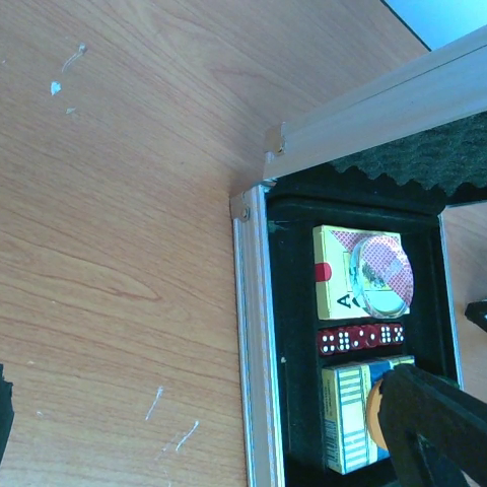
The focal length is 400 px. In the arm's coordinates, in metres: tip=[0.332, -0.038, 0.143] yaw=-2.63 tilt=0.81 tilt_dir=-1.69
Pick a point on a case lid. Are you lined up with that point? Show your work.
Case lid: pixel (397, 91)
Spot straight below the gripper: (64, 355)
Offset right in the picture: about 0.103 m
Offset up in the picture: about 0.113 m
Picture right, in the arm's axes = (cos(yaw), sin(yaw)) = (cos(-2.63), sin(-2.63)) = (-0.872, -0.490)
Picture up, in the arm's axes = (-sin(yaw), cos(yaw)) = (0.490, -0.872)
Move = offset right * picture right + offset up * picture up = 0.103 * (-0.872, -0.490) + 0.113 * (0.490, -0.872) = (-0.034, -0.149) m
Target = tip + move = (0.332, -0.038) + (-0.034, -0.149) = (0.298, -0.187) m
Length of the move = sqrt((-0.034)^2 + (-0.149)^2) = 0.153 m
Lined up (within 0.02 m)? 0.153 >= 0.02, so no
